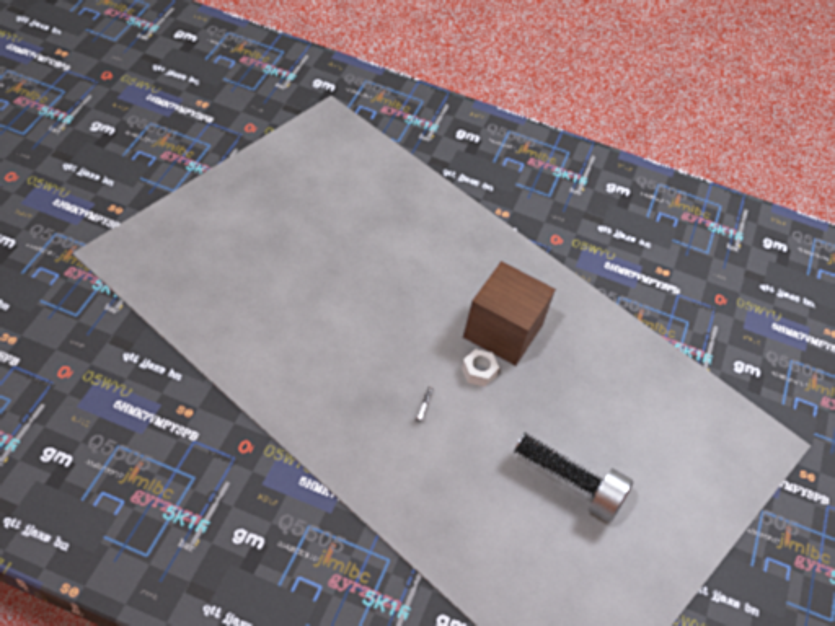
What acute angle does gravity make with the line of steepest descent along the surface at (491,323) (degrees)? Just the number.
0

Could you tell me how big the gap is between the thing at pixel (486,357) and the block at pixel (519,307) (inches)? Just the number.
0.4

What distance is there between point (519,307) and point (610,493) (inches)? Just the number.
6.7

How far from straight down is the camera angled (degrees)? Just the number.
38

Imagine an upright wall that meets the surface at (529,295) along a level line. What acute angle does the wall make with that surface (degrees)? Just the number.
90

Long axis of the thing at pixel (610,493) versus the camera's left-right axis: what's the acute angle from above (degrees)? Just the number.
32

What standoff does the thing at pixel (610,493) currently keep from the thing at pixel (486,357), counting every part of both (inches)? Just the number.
2.4

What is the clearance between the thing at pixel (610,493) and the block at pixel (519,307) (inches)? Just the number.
3.0

